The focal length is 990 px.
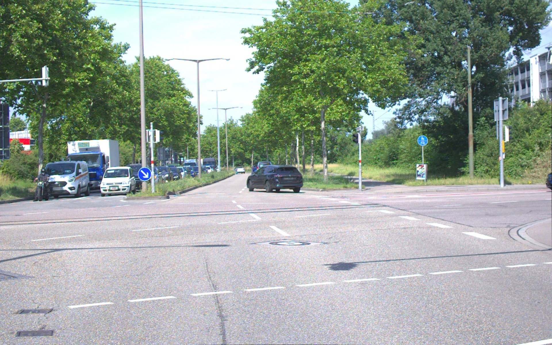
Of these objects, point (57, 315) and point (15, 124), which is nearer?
point (57, 315)

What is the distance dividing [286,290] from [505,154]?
49776 mm

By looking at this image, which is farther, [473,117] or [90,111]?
[90,111]

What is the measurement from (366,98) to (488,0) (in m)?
12.3

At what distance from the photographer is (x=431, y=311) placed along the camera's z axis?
31.2 feet

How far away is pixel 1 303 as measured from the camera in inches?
402

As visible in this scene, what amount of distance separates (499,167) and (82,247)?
45.5 meters

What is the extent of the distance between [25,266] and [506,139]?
50.4 m

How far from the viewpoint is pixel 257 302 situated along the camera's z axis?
10.1 m

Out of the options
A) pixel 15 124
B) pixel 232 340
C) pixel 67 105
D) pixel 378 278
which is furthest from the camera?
pixel 67 105

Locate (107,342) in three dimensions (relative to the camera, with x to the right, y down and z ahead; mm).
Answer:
(-1368, 1419, 8110)

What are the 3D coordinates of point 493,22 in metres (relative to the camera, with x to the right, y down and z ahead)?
(14.19, -9.38, 63.59)

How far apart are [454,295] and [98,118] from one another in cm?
6962

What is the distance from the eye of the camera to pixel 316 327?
874 cm

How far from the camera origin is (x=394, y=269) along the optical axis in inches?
519

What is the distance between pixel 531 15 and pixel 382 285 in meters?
58.3

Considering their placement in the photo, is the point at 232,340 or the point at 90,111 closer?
the point at 232,340

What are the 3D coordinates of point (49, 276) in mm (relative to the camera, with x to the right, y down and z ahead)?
(-2853, 1354, 12491)

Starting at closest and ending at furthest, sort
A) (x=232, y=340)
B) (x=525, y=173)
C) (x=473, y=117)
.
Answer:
(x=232, y=340), (x=525, y=173), (x=473, y=117)

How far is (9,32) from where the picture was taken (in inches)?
1841

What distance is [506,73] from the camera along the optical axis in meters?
66.1

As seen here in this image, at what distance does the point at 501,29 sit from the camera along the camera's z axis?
67209 millimetres

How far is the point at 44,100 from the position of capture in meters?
63.4
